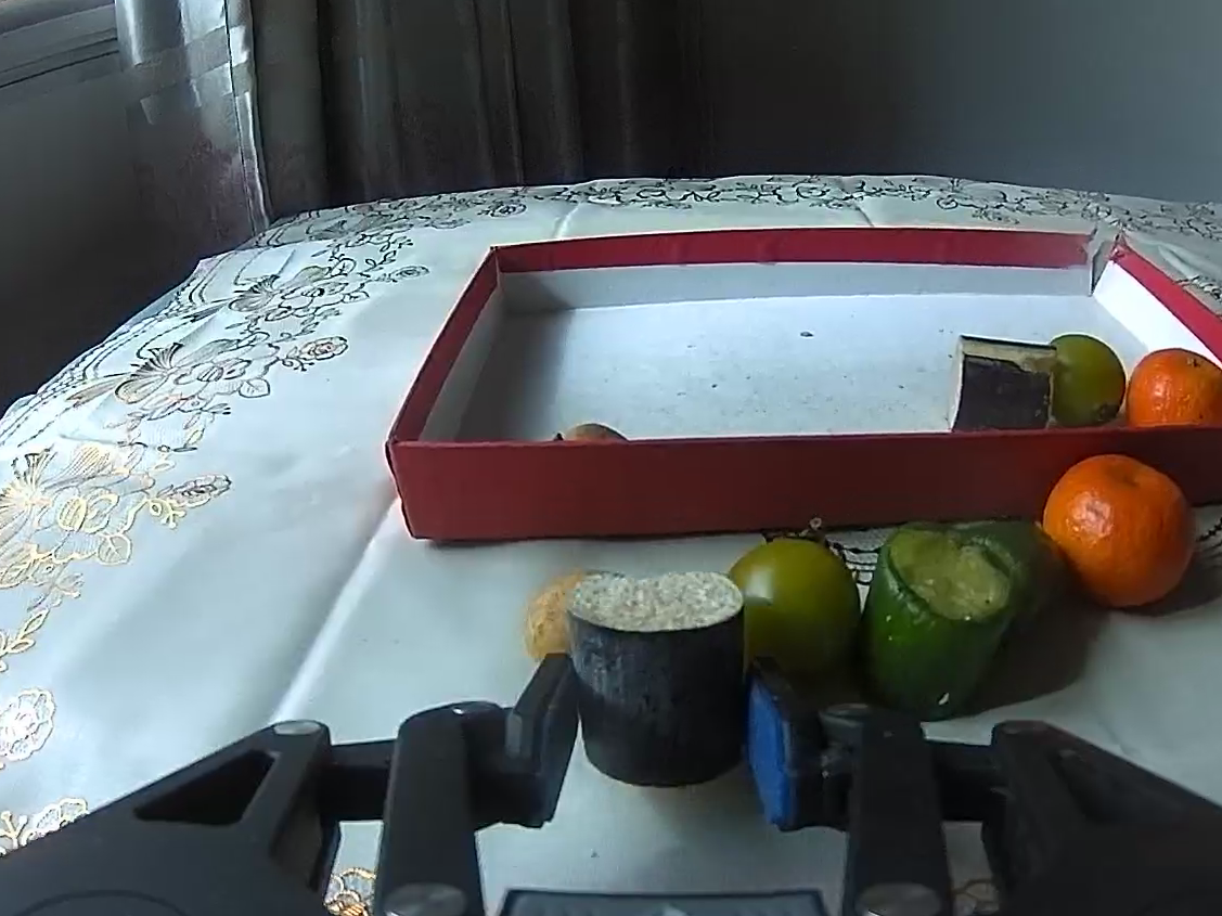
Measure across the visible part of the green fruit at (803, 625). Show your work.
Physical size ~ 3.1 cm
Endpoints: (783, 539), (816, 676)
Apparent size = sqrt((816 - 783)**2 + (676 - 539)**2) = 141 px
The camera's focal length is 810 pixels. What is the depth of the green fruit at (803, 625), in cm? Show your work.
Distance from the camera = focal length * physical size / apparent size = 810 * 3.1 / 141 = 17.8 cm
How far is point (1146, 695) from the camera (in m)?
0.170
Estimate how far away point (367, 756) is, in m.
0.098
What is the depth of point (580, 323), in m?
0.363
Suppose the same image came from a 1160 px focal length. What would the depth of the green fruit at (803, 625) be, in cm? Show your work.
Distance from the camera = focal length * physical size / apparent size = 1160 * 3.1 / 141 = 25.5 cm
